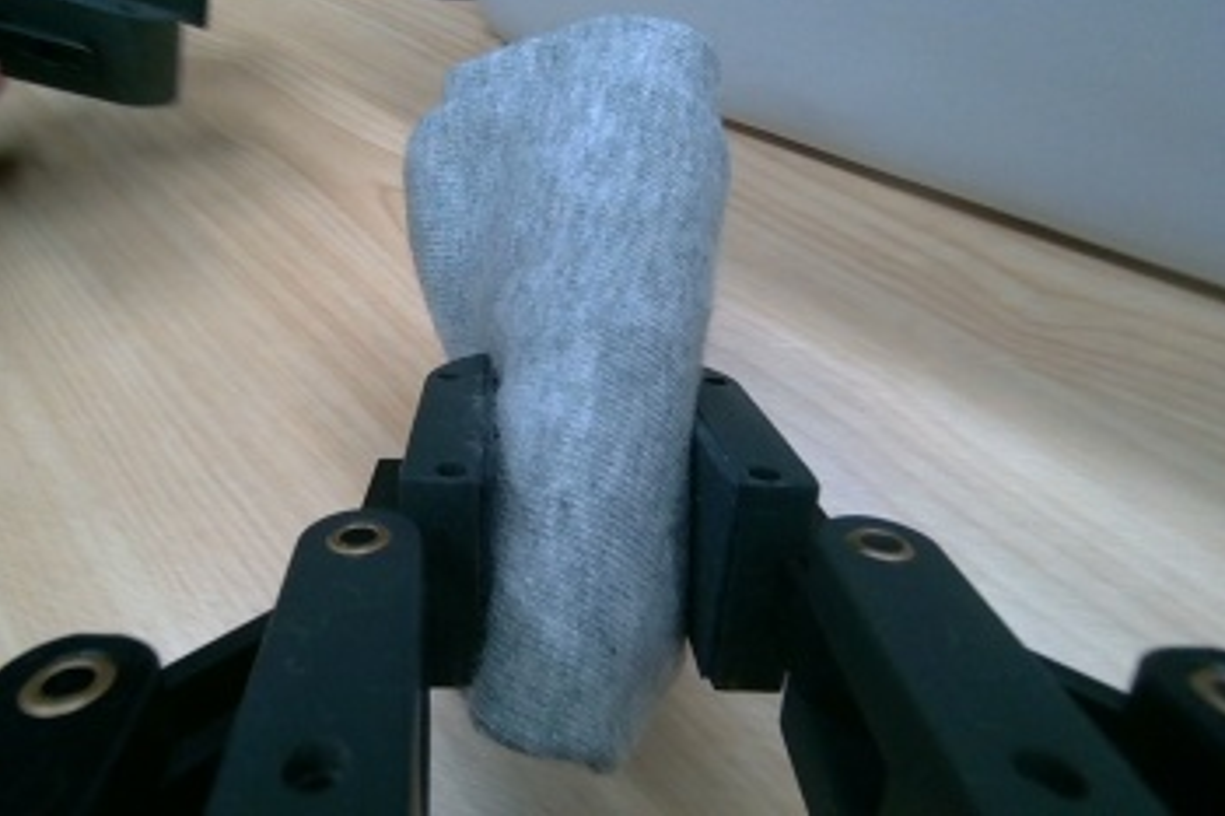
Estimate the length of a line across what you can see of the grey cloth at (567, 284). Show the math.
Actual span ≈ 7.8 cm
Edge pixels: (567, 29), (567, 758)
Span in pixels = 758 - 29 = 729 px
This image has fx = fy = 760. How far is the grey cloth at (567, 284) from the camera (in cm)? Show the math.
Depth = focal length · actual span / span in pixels = 760 · 7.8 / 729 = 8.1 cm
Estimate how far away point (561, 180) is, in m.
0.082
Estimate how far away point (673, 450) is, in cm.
8.2
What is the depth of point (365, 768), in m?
0.046
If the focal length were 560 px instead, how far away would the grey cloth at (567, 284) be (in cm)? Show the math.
Depth = focal length · actual span / span in pixels = 560 · 7.8 / 729 = 6.0 cm
